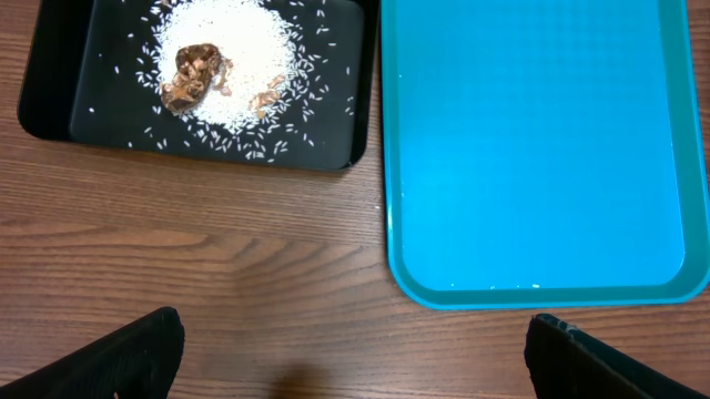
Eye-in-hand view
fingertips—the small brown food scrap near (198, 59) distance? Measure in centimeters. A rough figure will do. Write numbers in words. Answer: Twenty-nine centimetres.
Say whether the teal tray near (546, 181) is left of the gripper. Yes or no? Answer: No.
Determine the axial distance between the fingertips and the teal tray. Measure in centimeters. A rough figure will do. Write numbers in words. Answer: Twenty-four centimetres.
